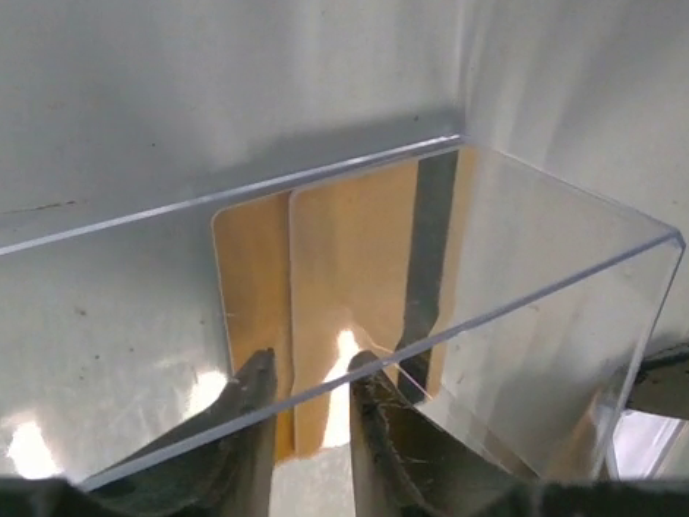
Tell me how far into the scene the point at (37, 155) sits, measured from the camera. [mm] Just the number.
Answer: 111
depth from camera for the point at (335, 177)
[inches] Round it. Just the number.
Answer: 6
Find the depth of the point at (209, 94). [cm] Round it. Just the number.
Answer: 12
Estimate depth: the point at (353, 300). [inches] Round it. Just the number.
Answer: 7
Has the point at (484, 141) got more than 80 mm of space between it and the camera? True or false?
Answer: true
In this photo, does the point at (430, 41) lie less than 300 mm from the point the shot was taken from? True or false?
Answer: true
